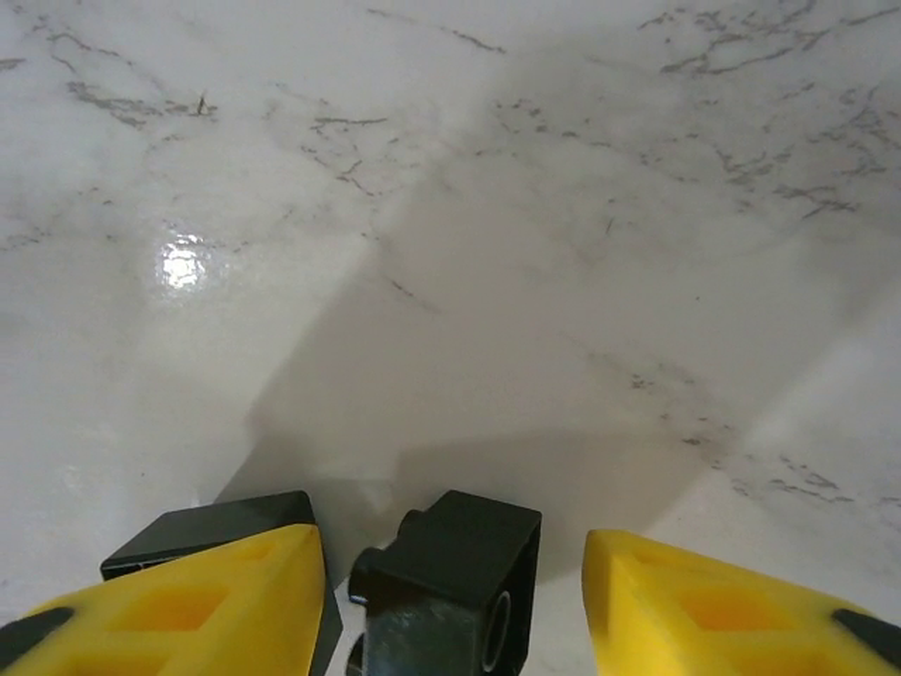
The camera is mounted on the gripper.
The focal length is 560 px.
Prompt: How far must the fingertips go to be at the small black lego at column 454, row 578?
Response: 1.6 cm.

